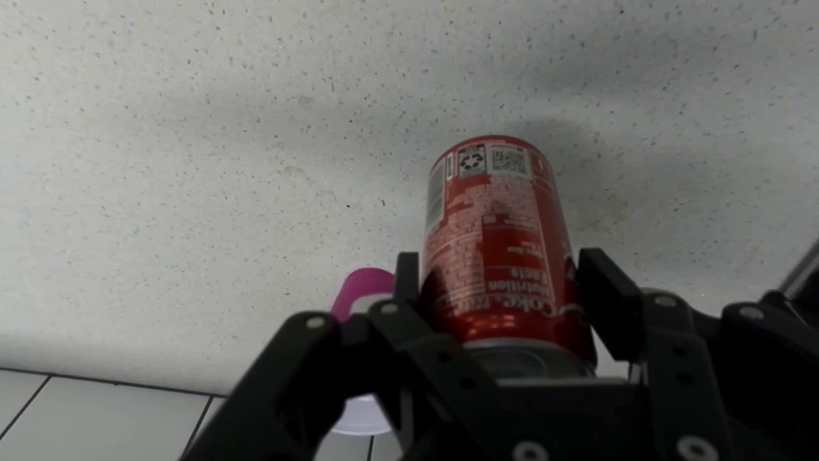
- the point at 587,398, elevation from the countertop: 25.3 centimeters
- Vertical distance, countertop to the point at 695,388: 25.5 centimeters
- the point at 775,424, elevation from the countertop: 24.1 centimeters
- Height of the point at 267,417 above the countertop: 26.3 centimeters
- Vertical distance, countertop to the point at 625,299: 21.3 centimeters
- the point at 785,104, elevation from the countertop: 0.0 centimeters
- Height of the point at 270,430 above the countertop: 26.6 centimeters
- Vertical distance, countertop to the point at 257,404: 26.0 centimeters
